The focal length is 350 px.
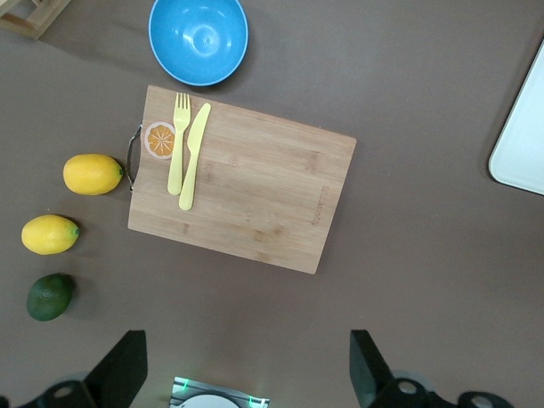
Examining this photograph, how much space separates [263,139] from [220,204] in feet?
0.418

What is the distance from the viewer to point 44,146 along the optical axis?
1.825 ft

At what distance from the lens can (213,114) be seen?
0.530m

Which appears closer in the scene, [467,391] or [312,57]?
[312,57]

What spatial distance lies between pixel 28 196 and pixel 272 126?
1.405 feet

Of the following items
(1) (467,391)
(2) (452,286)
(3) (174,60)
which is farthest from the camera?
(1) (467,391)

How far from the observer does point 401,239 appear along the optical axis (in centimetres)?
58.7

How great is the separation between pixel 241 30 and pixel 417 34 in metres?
0.257

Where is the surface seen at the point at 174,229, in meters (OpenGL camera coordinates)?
(-0.163, -0.043, -0.578)

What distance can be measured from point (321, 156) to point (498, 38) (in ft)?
1.008

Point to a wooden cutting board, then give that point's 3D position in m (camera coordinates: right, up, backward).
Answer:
[260, 190], at (-0.019, 0.022, -0.559)

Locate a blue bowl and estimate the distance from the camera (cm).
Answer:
(198, 35), 50.2 cm

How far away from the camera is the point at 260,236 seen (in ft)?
1.899

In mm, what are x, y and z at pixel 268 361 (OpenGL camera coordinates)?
(-7, -298, -649)

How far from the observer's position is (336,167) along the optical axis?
54.5 cm

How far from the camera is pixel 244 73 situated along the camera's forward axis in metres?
0.525

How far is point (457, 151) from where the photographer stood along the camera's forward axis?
548 millimetres

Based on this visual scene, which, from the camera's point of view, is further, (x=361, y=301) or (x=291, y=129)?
(x=361, y=301)

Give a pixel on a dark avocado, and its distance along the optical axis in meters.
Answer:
(50,297), 0.567 meters

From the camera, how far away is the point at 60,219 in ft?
1.826
